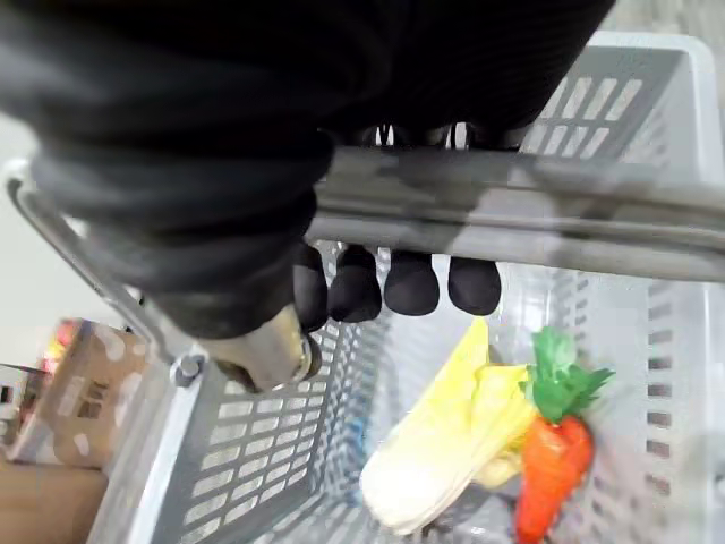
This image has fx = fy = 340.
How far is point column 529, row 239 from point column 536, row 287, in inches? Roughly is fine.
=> 12 in
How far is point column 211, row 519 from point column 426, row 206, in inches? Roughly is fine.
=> 9 in
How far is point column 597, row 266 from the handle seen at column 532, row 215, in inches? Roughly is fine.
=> 1 in
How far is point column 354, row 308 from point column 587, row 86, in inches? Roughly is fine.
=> 9 in
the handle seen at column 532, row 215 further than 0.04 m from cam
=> yes
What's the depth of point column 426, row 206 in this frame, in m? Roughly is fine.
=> 0.09 m
